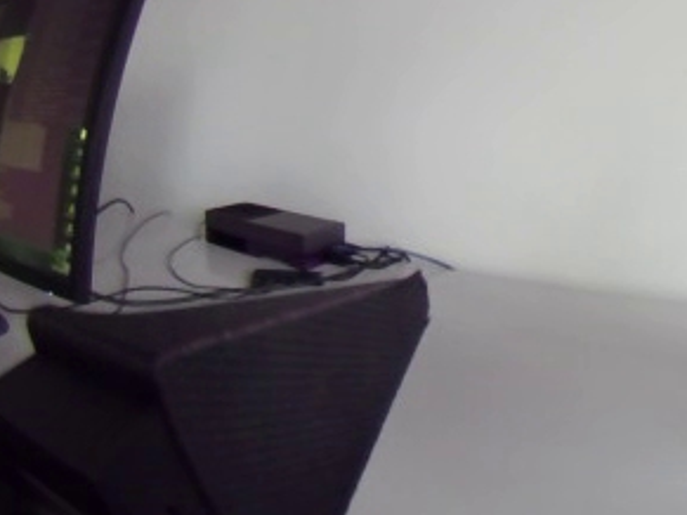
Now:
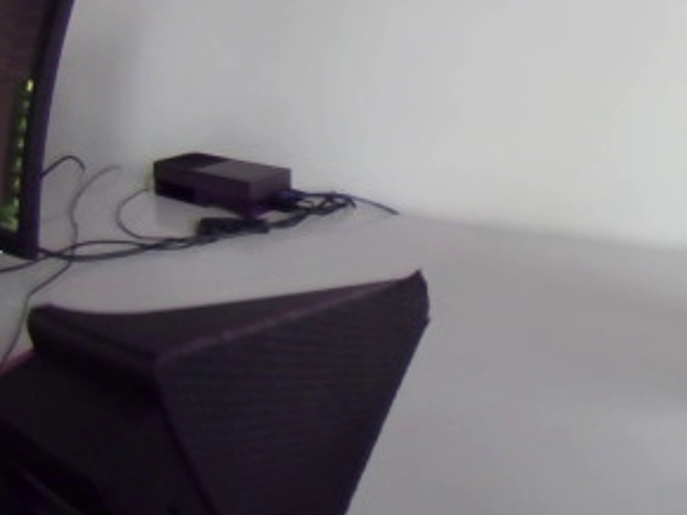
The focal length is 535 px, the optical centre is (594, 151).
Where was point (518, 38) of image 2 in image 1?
[572, 97]
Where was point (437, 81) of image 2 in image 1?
[493, 139]
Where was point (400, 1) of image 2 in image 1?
[454, 59]
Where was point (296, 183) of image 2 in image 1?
[350, 237]
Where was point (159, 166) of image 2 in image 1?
[210, 215]
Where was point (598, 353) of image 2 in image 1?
[656, 410]
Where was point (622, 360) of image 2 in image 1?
[680, 417]
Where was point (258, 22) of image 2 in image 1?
[311, 77]
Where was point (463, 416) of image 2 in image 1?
[524, 474]
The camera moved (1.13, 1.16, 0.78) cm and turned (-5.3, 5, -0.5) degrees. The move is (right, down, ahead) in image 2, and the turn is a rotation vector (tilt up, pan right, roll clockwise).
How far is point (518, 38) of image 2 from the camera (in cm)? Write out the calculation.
Match in image 1: (572, 97)
Lens distortion: small
With the camera's turn undone = (572, 97) rotated by (5.3, -5, 0.5) degrees = (525, 45)
Parallax in x = 525 - 518 = 7 px, too small to triangulate
Depth by eye: about 77.7 cm
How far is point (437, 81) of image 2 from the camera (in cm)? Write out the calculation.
Match in image 1: (493, 139)
Lens distortion: small
With the camera's turn undone = (493, 139) rotated by (5.3, -5, 0.5) degrees = (443, 87)
Parallax in x = 443 - 437 = 6 px, too small to triangulate
Depth by eye: about 79.2 cm
